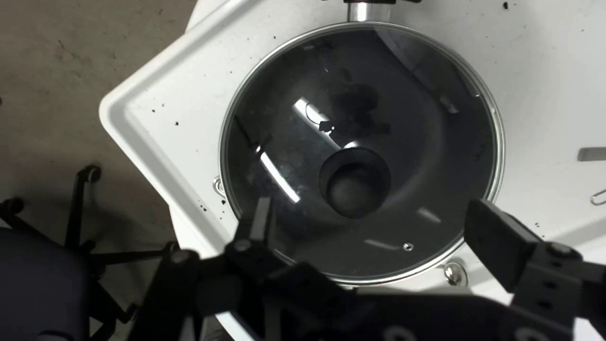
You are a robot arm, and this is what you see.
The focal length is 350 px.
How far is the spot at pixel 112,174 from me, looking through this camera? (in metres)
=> Roughly 1.382 m from the viewpoint.
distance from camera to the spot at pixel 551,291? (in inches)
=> About 3.5 in.
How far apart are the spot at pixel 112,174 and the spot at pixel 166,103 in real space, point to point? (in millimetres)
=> The distance is about 1132 mm.
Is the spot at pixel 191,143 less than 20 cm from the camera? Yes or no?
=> no
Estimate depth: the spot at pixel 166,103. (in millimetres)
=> 423 mm.
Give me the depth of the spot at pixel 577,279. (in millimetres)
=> The camera is 95 mm from the spot at pixel 577,279.
